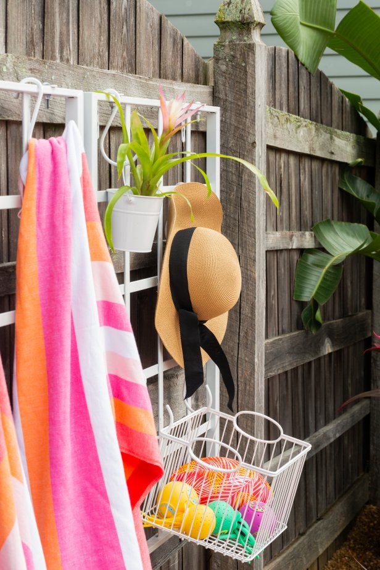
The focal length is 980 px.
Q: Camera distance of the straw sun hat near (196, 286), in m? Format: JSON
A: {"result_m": 1.97}
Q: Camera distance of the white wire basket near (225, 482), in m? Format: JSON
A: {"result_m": 1.98}
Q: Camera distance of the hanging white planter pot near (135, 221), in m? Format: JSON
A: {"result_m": 1.83}
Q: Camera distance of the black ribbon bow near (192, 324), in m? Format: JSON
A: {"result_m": 2.01}
